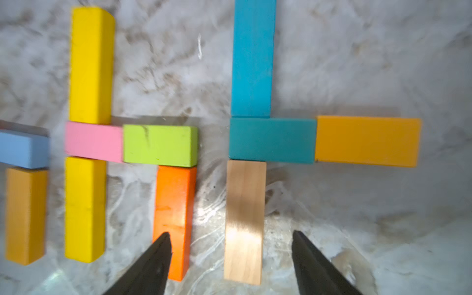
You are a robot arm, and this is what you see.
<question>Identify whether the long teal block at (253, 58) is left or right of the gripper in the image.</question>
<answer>I'm going with right.</answer>
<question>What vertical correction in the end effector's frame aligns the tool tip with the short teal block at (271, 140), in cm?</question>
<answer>Move the gripper 3.9cm up.</answer>
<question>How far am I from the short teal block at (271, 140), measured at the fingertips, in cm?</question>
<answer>About 6.5cm straight-line.</answer>
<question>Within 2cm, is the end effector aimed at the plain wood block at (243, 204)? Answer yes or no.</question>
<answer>yes</answer>
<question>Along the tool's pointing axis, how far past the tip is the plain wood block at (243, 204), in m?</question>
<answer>Approximately 0.031m.</answer>
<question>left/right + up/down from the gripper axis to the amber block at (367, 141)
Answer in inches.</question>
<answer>The gripper should go 3.4in right and 1.7in up.</answer>
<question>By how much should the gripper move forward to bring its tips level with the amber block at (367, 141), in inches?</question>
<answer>Looks like 1.4in.</answer>
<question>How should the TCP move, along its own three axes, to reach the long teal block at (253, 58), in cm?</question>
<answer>It's 1.3cm right, 8.7cm up and 6.8cm forward.</answer>
